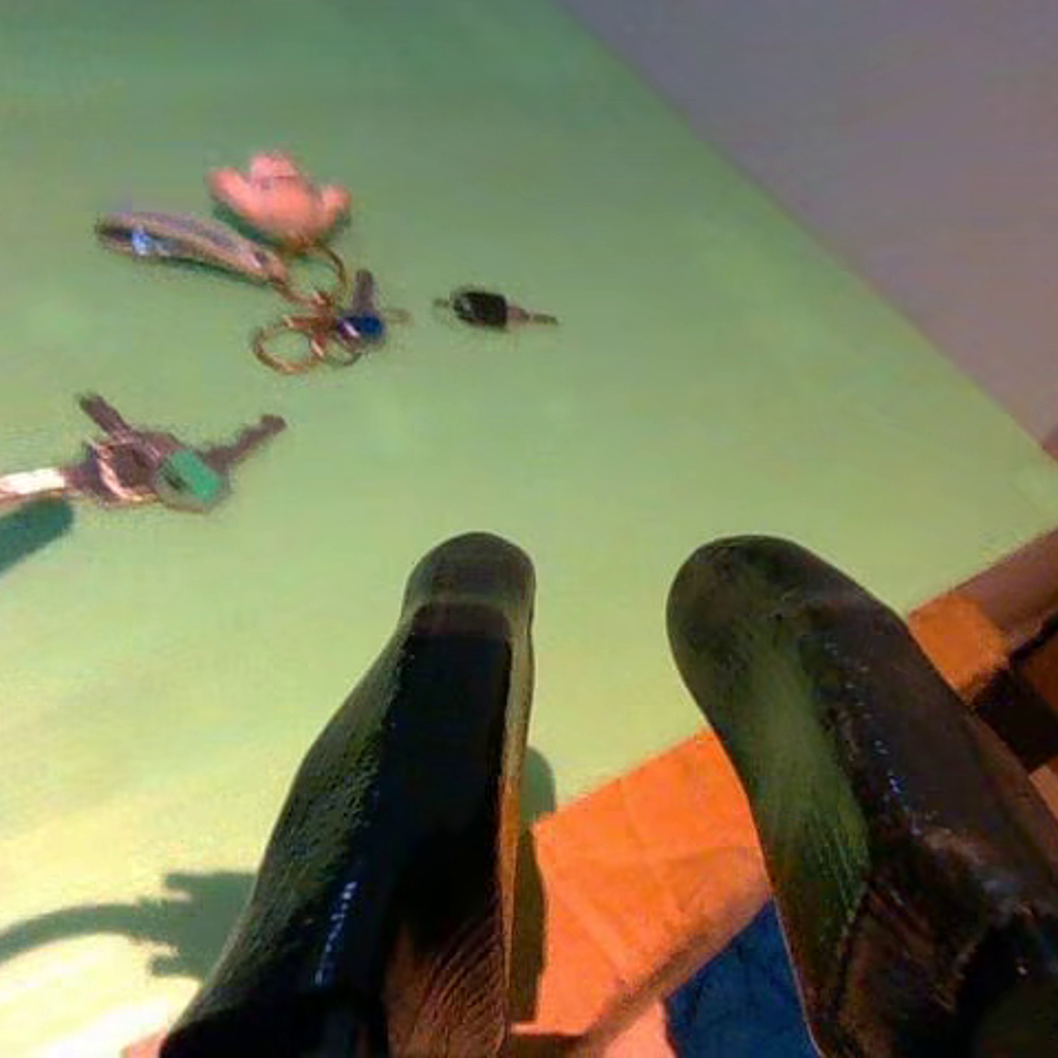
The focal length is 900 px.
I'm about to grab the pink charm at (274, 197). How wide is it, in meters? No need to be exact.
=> 0.04 meters
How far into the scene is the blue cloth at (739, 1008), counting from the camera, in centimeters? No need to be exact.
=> 69 centimeters
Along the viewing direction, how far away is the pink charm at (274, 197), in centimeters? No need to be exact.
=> 32 centimeters
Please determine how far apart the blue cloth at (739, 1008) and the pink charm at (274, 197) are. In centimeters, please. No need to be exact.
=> 67 centimeters
